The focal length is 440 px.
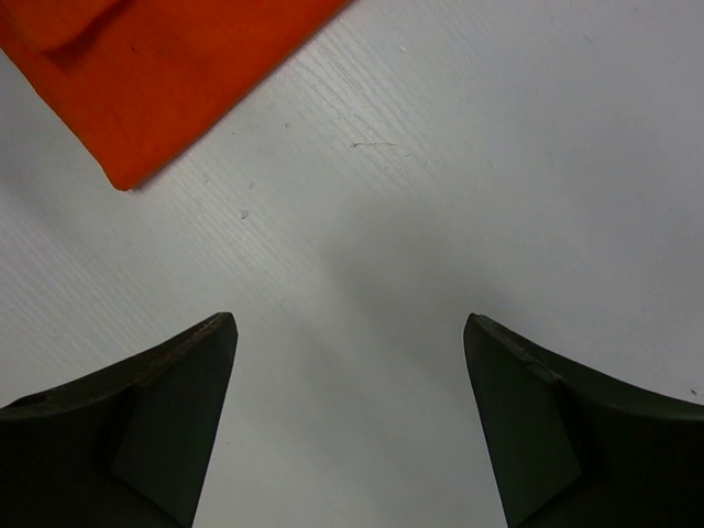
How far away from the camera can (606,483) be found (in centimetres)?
6.5

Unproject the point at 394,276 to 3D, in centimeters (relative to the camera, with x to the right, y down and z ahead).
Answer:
(2.4, 0.7, 22.5)

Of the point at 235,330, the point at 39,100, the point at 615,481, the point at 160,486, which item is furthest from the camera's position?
the point at 39,100

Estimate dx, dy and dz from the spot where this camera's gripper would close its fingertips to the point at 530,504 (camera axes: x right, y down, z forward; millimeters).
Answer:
(40, 32, -56)

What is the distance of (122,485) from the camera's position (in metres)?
0.08

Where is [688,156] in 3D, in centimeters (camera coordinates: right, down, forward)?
(16.3, -5.1, 20.6)

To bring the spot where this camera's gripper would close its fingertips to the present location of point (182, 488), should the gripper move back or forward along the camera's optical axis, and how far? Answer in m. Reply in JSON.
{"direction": "back", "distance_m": 0.046}

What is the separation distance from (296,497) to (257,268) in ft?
0.44

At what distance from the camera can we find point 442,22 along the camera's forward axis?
0.20 metres

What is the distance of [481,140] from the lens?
0.21m

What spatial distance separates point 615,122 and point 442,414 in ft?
0.56

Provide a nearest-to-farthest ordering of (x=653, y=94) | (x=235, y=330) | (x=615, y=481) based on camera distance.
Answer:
(x=615, y=481) < (x=235, y=330) < (x=653, y=94)

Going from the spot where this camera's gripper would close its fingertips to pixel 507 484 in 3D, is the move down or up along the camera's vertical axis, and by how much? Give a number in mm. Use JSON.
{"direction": "down", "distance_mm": 35}

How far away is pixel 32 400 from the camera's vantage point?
2.94 inches

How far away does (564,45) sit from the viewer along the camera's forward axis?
20.3 centimetres

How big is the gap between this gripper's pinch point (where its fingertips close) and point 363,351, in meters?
0.09

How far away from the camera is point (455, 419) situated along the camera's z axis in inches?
9.21

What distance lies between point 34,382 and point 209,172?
0.536 feet

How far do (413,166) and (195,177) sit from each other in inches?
4.42

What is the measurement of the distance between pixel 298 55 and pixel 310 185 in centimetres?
6.3

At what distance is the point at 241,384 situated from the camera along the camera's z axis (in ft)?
0.79

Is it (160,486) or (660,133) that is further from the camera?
(660,133)

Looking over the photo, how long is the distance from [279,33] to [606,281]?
203 millimetres

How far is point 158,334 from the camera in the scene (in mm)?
240

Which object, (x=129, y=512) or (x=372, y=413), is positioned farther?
(x=372, y=413)

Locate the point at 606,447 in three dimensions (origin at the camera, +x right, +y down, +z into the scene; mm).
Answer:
(39, 28, 65)
